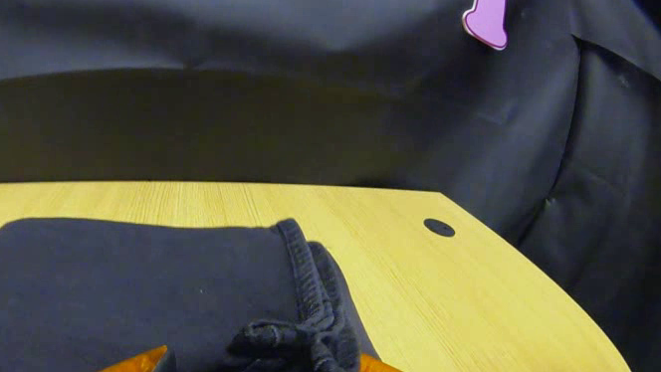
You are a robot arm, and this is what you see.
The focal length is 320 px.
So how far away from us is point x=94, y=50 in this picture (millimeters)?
269 mm.
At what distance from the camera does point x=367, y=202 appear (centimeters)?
50.8 cm.
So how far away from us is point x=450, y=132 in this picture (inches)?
22.7 in.
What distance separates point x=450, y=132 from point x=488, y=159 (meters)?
0.163 m.
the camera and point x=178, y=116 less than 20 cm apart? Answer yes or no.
No.
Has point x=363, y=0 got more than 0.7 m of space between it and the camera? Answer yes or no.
No.
